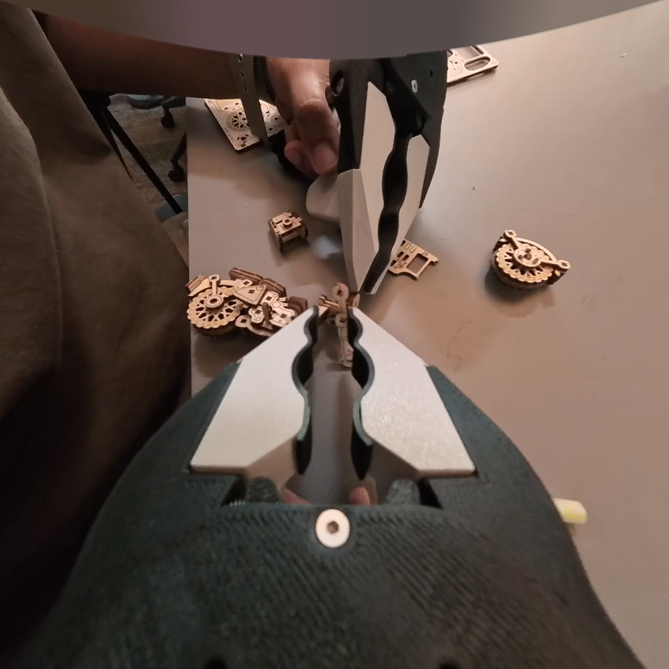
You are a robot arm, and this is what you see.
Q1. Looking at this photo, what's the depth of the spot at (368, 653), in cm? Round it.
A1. 4 cm

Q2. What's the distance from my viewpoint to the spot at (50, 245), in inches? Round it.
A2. 5 in

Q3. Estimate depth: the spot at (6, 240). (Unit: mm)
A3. 116 mm

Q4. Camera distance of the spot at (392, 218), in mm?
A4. 169 mm

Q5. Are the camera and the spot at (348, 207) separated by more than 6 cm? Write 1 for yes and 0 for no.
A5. 1

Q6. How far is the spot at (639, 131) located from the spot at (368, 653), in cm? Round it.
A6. 38 cm

